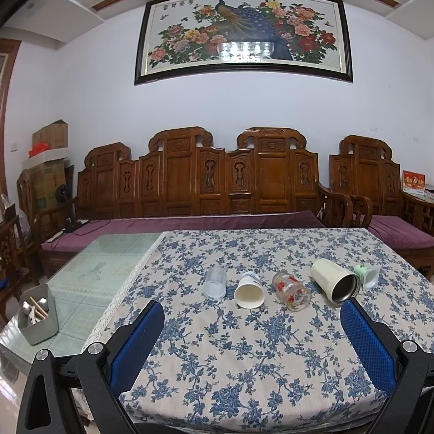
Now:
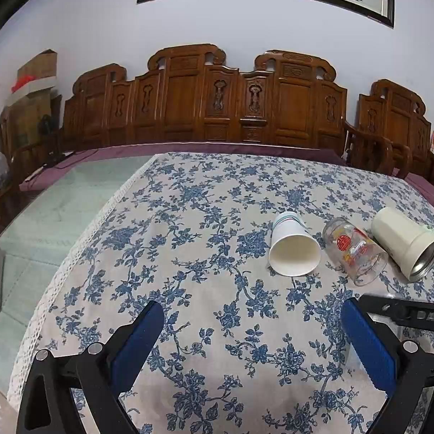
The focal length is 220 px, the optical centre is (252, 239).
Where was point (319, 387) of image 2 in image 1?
[259, 361]
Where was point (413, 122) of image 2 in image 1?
[381, 168]
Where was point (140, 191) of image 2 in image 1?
[156, 262]
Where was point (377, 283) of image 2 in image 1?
[309, 309]
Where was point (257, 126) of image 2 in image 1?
[243, 198]
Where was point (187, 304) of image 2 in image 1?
[190, 323]
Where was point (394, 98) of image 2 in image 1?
[361, 151]
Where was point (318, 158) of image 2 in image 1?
[293, 223]
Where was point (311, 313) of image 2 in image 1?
[259, 326]
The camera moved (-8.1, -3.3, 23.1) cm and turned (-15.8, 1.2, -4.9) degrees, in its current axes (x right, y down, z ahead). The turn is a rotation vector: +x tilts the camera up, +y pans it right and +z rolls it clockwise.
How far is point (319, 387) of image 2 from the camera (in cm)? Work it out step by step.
In image 1: (259, 361)
Lens distortion: too large to triangulate
Depth ≈ 18.3 cm
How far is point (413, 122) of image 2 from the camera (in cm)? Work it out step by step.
In image 1: (381, 168)
Lens distortion: too large to triangulate
Depth ≈ 115.2 cm
